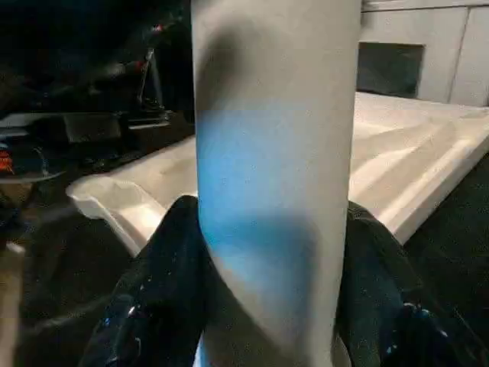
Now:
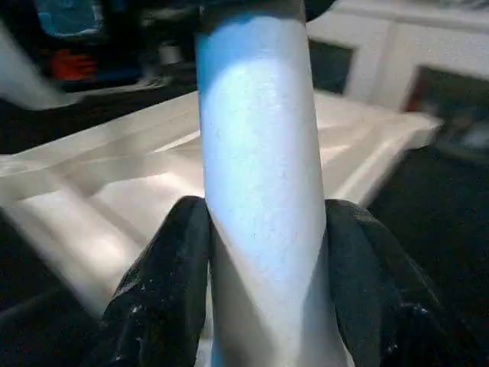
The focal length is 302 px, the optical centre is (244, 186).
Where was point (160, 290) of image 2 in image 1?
on the gripper
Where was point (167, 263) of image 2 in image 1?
on the gripper
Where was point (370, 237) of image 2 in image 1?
on the gripper
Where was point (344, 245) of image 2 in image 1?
on the gripper
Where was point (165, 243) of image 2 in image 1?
on the gripper
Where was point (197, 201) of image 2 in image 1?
on the gripper
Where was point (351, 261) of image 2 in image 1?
on the gripper
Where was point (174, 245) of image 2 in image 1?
on the gripper
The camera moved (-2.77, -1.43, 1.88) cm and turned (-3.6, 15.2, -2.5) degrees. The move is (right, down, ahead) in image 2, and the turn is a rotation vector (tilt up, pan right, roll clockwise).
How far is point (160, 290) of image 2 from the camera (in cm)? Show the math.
Match in image 1: it moves with the camera, so can't triangulate
Depth ≈ 6.3 cm
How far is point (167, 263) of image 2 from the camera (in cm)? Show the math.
Match in image 1: it moves with the camera, so can't triangulate
Depth ≈ 6.9 cm
